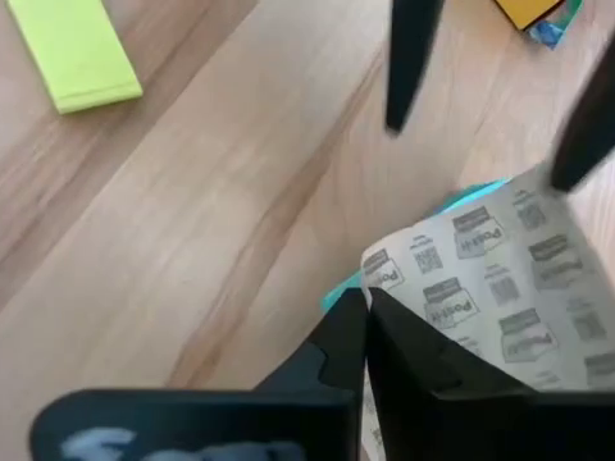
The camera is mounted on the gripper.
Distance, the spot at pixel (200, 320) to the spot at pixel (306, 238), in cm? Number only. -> 3.8
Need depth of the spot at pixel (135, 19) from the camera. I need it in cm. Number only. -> 11.5
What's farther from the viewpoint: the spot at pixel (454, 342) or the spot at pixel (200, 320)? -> spot at pixel (200, 320)
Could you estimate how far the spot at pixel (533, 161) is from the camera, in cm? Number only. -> 17.8
